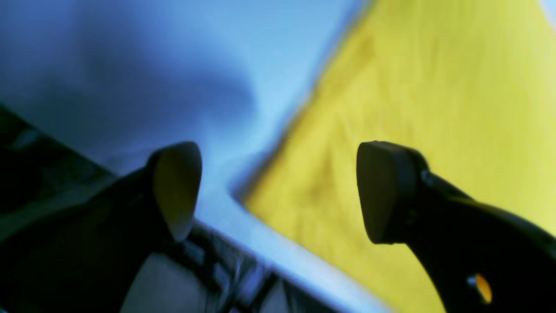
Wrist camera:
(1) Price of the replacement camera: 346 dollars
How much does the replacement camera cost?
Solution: The replacement camera costs 346 dollars.
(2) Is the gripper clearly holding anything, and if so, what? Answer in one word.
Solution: Nothing
(3) Estimate how far the spot at pixel 406,158 lies from the point at 434,109 in the physical scene. Spell it out.
Solution: one hundred sixty-nine millimetres
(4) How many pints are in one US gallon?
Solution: Eight pints
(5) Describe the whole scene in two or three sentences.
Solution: A blurry close-up shows a bright yellow, cloth-like item lying on a pale bluish-white surface. Two dark gripper fingers reach in from the bottom of the view. Past the edge of the surface, the lower left is dark and out of focus.
(6) What's the camera depth reading for the spot at pixel 474,91? Spell it out.
Solution: two hundred sixteen millimetres
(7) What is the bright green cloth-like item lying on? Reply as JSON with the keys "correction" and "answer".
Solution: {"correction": "The cloth-like item is yellow, not green.", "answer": "a pale bluish-white surface"}
